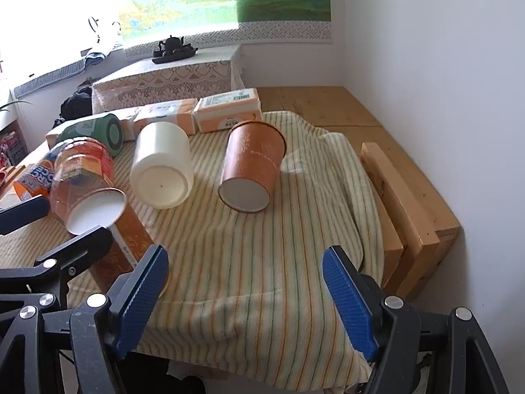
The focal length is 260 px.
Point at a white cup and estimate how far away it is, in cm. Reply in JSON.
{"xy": [163, 170], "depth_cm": 26.4}
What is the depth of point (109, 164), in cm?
30.1
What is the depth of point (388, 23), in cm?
91.1
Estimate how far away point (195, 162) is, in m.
0.382
